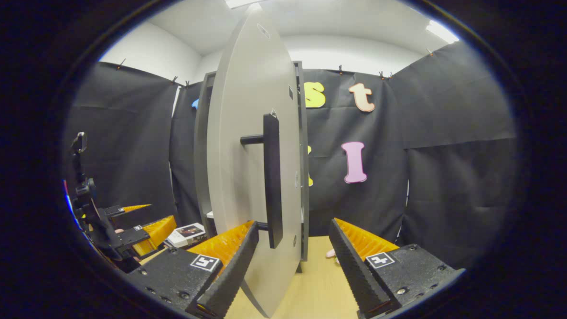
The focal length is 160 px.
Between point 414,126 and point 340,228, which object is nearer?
point 340,228

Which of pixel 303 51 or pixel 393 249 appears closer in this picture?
pixel 393 249

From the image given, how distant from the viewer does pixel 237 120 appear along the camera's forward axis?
0.17 m

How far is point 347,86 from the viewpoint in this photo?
3.161ft

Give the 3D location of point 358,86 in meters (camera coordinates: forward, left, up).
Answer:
(0.940, -0.553, 0.628)

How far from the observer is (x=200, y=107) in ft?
1.36

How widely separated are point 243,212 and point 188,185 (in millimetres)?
932

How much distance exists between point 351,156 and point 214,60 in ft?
5.60

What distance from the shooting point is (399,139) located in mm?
846

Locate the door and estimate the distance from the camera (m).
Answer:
(240, 178), 0.169 m

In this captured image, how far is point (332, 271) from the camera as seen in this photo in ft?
1.37

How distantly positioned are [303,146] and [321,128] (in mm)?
598

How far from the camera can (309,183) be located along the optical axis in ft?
3.19

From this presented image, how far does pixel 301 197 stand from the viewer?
455mm

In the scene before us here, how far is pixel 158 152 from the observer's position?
30.64 inches

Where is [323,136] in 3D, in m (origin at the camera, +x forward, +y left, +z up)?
(0.983, -0.264, 0.175)

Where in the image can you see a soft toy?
[333,253]

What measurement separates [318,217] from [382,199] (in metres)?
0.47

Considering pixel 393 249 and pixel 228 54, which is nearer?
pixel 393 249
